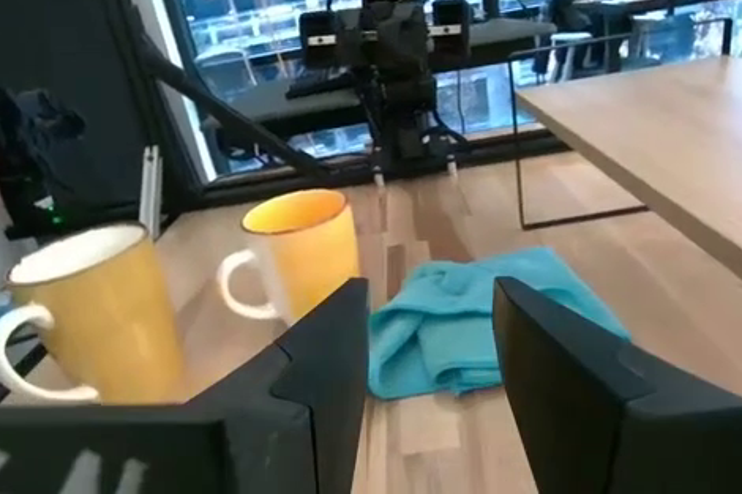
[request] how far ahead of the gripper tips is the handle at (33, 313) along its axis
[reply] Around 18 cm
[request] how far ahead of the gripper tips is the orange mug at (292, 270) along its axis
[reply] Around 25 cm
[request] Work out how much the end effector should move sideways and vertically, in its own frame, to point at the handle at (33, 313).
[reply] Left by 23 cm; down by 12 cm
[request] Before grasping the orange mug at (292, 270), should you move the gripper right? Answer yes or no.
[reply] No
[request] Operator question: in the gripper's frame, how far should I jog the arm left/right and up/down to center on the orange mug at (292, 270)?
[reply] Left by 8 cm; down by 12 cm
